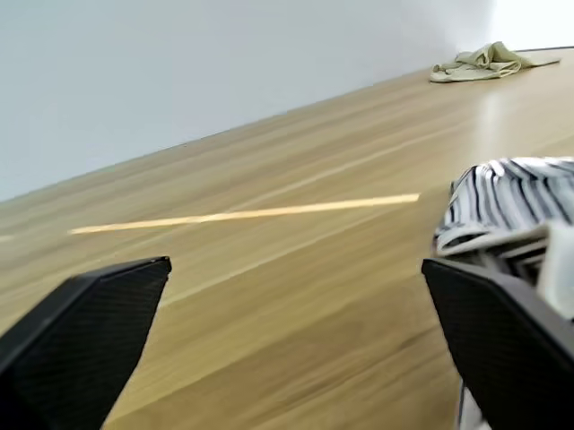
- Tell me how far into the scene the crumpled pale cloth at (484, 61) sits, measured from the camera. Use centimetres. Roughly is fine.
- 59 centimetres
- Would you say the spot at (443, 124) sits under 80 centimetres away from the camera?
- Yes
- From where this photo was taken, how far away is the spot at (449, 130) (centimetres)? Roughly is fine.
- 38 centimetres
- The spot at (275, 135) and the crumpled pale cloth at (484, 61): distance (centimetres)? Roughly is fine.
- 50 centimetres
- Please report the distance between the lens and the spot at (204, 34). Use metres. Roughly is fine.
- 0.50 metres
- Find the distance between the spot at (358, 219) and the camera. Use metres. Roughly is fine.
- 0.26 metres
